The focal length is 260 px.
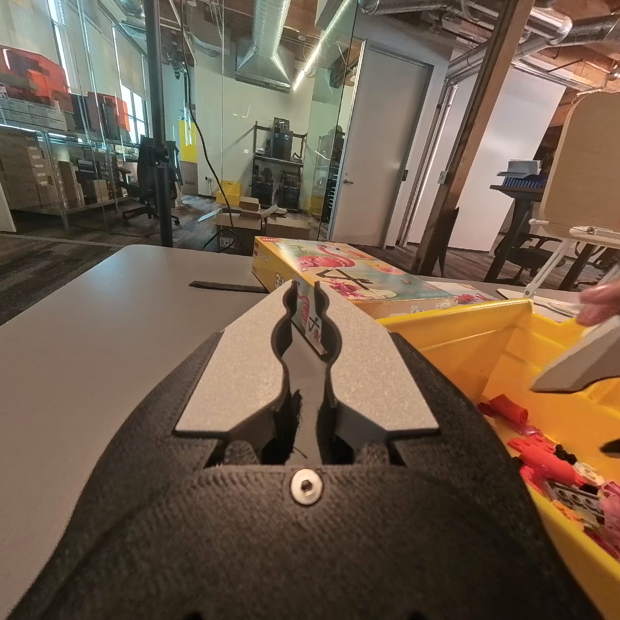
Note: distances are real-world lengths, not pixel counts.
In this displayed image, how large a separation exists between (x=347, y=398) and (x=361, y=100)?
441.0 centimetres

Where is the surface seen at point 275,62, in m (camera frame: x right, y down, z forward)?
(-0.627, -4.510, 4.740)

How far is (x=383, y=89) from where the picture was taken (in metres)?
3.42

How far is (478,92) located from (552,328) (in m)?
3.36

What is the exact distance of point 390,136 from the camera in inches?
145.90

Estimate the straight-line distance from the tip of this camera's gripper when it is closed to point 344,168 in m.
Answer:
4.14

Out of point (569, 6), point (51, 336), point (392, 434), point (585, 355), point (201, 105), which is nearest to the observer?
point (392, 434)

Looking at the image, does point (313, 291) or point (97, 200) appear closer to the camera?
point (313, 291)

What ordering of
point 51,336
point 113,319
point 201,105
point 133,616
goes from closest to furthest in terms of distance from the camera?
point 133,616 → point 51,336 → point 113,319 → point 201,105

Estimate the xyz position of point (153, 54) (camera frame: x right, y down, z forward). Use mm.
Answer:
(-286, -466, 475)

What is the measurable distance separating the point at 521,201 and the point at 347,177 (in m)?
2.25

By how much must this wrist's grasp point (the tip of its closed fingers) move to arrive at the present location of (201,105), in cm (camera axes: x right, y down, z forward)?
(-196.6, -371.4, 458.2)

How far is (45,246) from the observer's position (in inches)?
86.82

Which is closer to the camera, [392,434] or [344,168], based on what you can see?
[392,434]

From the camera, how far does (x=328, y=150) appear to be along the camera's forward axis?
3.69 m

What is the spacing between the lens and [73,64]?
3.60 m

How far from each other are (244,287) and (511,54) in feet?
11.45

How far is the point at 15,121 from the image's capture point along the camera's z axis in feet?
7.10

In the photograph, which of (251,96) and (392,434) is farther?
(251,96)

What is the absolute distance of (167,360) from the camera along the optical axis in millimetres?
232

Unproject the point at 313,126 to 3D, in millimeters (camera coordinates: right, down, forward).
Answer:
(53, -2880, 4088)

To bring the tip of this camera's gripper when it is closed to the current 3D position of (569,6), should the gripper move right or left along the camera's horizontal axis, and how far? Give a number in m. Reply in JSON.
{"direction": "right", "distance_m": 2.614}

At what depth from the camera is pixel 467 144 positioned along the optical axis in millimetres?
2601

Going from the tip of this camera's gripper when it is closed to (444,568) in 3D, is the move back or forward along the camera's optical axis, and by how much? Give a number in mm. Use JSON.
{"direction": "back", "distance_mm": 111}

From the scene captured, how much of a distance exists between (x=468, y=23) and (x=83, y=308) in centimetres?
492.5

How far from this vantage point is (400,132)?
3714 millimetres

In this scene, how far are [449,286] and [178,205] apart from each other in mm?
5476
